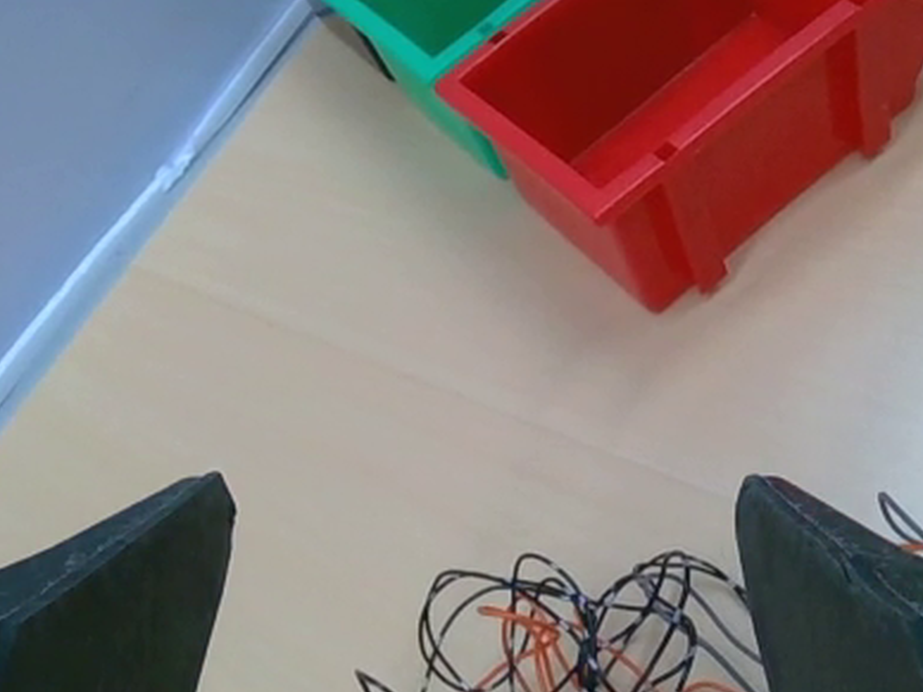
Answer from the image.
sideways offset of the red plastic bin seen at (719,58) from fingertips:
right by 103 millimeters
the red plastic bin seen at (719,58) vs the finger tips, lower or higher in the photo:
higher
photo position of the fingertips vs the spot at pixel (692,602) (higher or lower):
higher
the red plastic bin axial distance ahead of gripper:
322 millimeters
